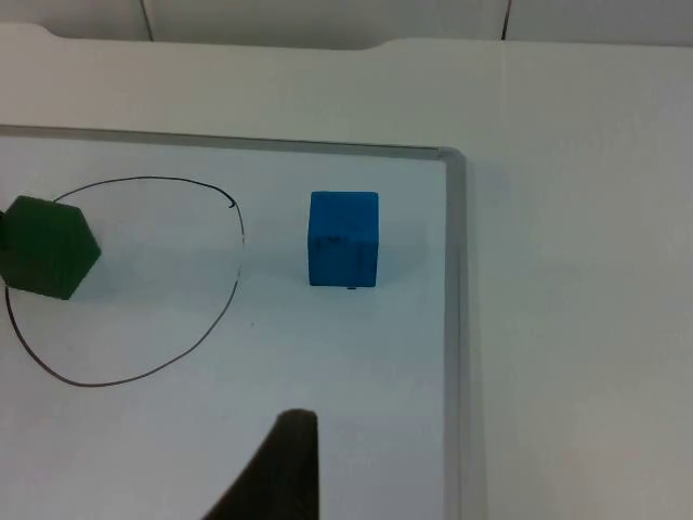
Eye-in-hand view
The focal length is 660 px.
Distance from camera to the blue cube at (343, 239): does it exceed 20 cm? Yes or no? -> Yes.
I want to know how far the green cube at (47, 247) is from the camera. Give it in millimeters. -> Roughly 451 mm.
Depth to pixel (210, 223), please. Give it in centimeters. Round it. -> Estimated at 54 cm.
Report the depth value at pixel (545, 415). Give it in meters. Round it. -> I'd estimate 0.42 m.
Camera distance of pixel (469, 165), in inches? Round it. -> 23 in from the camera.
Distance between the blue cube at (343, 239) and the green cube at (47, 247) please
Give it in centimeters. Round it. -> Approximately 20 cm.
